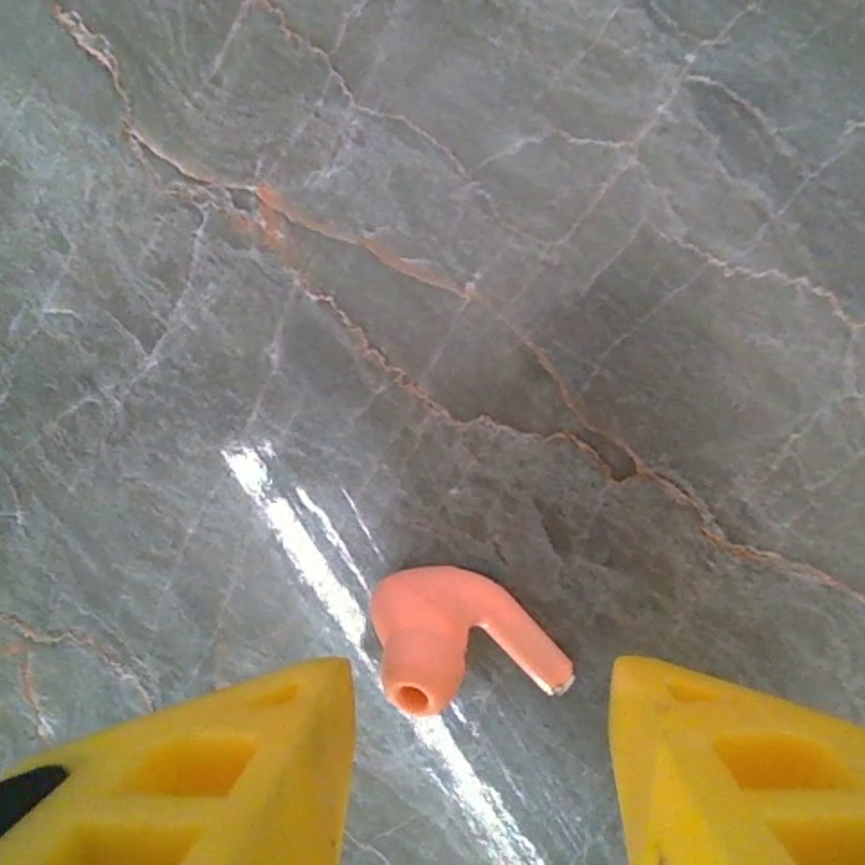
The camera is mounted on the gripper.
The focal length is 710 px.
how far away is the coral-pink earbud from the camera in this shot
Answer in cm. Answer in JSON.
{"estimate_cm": 11}
